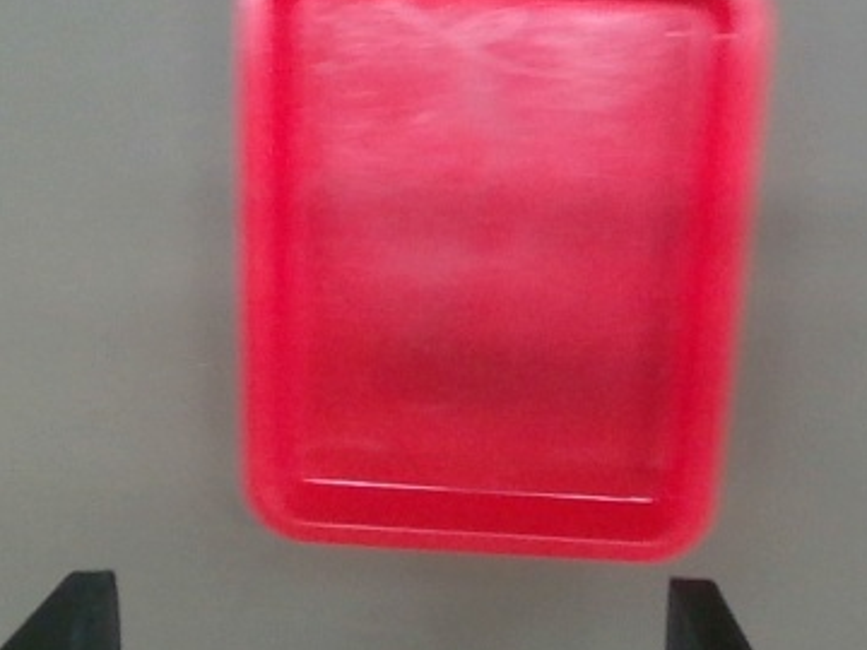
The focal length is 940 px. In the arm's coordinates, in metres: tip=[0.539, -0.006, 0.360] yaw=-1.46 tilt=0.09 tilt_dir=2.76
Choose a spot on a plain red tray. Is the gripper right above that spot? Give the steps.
Plain red tray: pixel (502, 136)
Going straight down, the gripper lands at: (466, 235)
Error right in the picture ≈ 0.019 m
Error up in the picture ≈ 0.056 m
Picture right, in the arm's axes = (cos(yaw), sin(yaw)) = (cos(-1.46), sin(-1.46)) = (0.111, -0.994)
Picture up, in the arm's axes = (-sin(yaw), cos(yaw)) = (0.994, 0.111)
Move = error right * picture right + error up * picture up = 0.019 * (0.111, -0.994) + 0.056 * (0.994, 0.111) = (0.058, -0.013) m
Goal = tip + move = (0.539, -0.006) + (0.058, -0.013) = (0.597, -0.019) m
Length of the move = sqrt(0.058^2 + (-0.013)^2) = 0.059 m
Lined up (within 0.02 m)? 0.059 >= 0.02, so no
